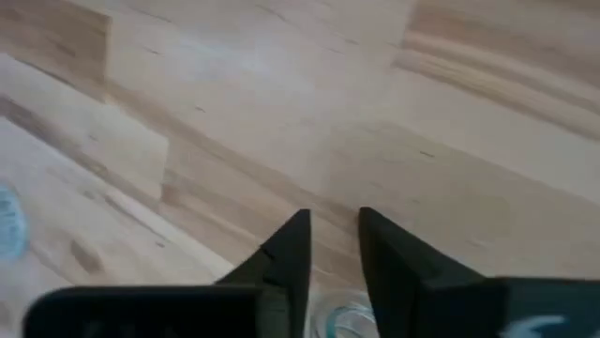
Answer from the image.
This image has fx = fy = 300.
How far away does the spot at pixel column 155, row 202 sit from the point where this was shot, in mm?

It's about 160 mm away.

Need the closer of the spot at pixel column 564, row 137 and the spot at pixel column 11, row 226 to the camera.

I'd say the spot at pixel column 564, row 137.

camera-to-spot at pixel column 140, row 17 minus camera-to-spot at pixel column 516, row 125, in mm?

Around 51 mm deeper.

